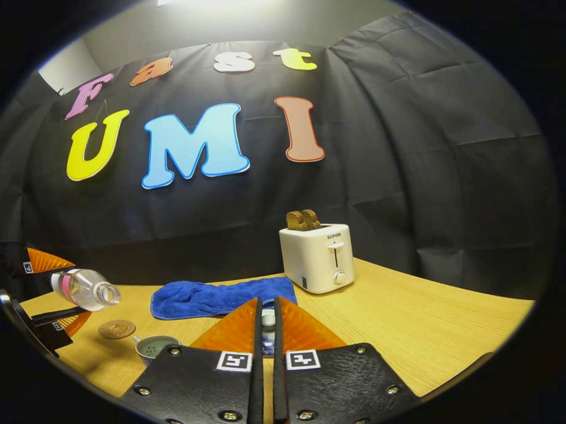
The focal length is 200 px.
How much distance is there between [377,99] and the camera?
24.06 inches

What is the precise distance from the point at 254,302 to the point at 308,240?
30.8 cm

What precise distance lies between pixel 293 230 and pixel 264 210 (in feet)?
0.606

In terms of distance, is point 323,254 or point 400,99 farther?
point 400,99

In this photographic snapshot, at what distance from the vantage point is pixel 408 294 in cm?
32.1

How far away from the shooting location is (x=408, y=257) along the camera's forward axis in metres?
0.582

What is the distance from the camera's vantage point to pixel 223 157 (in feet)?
2.076

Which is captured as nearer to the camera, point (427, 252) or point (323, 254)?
point (323, 254)

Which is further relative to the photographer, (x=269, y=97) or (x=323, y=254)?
(x=269, y=97)

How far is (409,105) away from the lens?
507 mm

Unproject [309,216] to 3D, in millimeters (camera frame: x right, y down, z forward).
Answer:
(71, 13, 528)

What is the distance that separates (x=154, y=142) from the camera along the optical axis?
57.5 cm

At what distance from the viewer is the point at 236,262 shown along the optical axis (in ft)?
2.060

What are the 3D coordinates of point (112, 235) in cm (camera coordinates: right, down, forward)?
(-60.8, 9.5, 49.8)

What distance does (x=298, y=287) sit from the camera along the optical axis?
1.634ft

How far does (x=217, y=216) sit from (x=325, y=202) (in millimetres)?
396

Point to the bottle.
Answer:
[85, 288]

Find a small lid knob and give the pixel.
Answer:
(268, 320)
